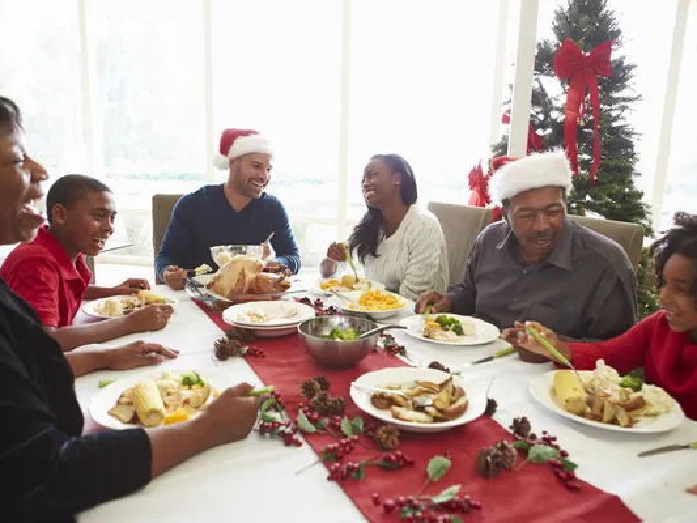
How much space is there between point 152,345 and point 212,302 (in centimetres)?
56

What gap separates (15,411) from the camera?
81cm

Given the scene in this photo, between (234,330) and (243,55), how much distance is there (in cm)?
500

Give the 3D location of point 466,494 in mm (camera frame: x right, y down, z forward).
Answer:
(215, 426, 940)

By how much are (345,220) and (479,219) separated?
3.22 m

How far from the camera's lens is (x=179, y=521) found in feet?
2.83

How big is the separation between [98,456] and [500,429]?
2.74ft

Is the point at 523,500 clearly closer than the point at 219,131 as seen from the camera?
Yes

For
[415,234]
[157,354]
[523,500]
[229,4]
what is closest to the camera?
[523,500]

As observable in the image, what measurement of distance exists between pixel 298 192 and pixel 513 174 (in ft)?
14.2

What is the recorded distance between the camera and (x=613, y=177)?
358 centimetres

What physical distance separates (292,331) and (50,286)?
32.5 inches

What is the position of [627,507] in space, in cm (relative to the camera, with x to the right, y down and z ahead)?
(49, 44, 92)

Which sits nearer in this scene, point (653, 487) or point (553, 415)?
point (653, 487)

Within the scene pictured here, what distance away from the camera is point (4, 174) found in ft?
3.13

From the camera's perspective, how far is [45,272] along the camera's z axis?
1745 mm

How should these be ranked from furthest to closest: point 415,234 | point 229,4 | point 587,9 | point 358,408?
point 229,4
point 587,9
point 415,234
point 358,408

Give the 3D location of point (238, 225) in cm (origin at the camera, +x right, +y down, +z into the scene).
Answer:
(-68, -22, 315)

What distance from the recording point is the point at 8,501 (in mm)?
804

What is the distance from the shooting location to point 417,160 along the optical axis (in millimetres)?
5800

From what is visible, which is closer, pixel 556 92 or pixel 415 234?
pixel 415 234

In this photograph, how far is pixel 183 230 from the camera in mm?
3062

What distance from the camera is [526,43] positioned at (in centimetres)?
366
